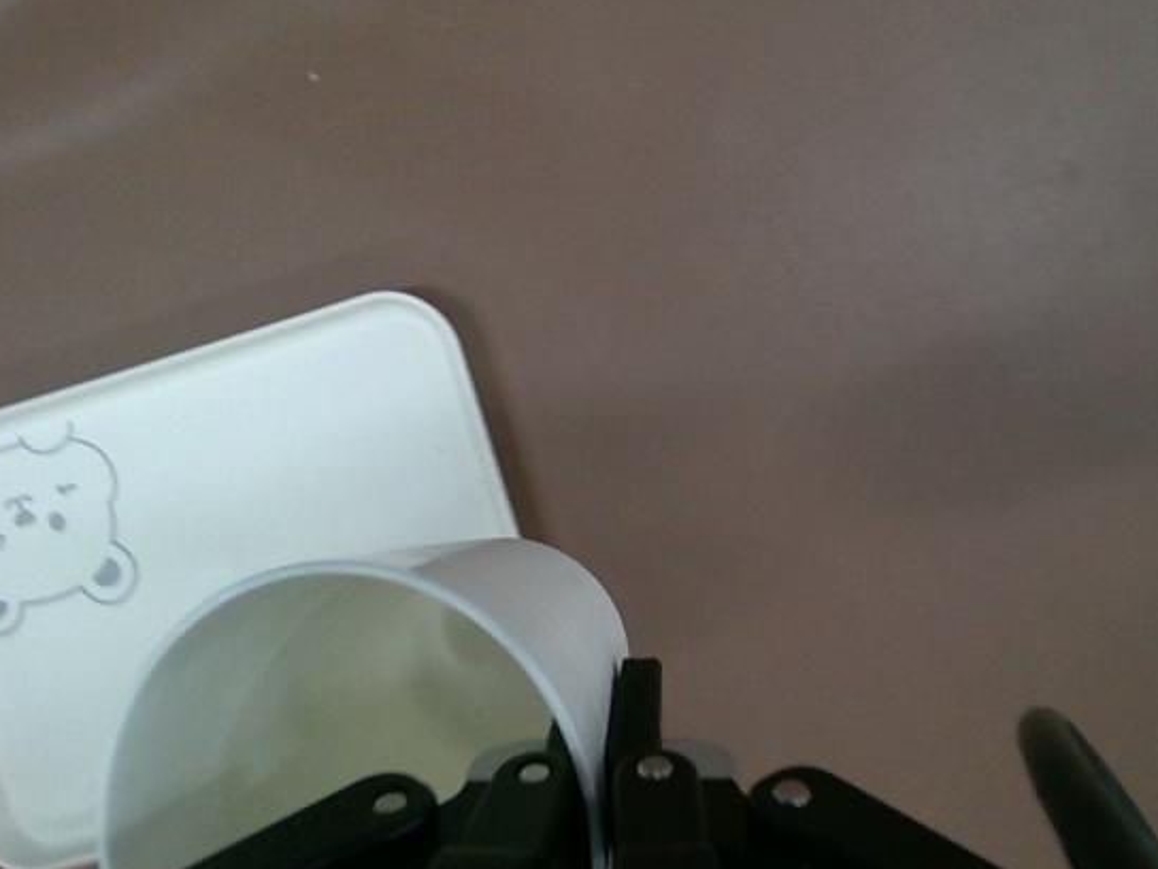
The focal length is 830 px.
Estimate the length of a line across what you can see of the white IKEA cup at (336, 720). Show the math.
Actual span: about 7.9 cm
Endpoints: (122, 720), (606, 722)
Span in pixels = sqrt((606 - 122)^2 + (722 - 720)^2) = 484 px
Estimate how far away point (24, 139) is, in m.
0.37
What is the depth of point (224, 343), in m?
0.36
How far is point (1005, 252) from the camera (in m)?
0.35
